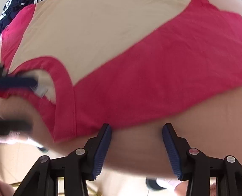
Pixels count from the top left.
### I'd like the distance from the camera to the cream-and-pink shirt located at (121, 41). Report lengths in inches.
6 inches

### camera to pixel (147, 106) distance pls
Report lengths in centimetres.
11 centimetres

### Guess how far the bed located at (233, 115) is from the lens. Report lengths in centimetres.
9 centimetres

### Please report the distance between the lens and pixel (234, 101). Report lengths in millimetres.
98 millimetres

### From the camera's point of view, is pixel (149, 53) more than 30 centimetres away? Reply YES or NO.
NO

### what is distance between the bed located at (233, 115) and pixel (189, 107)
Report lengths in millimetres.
53 millimetres

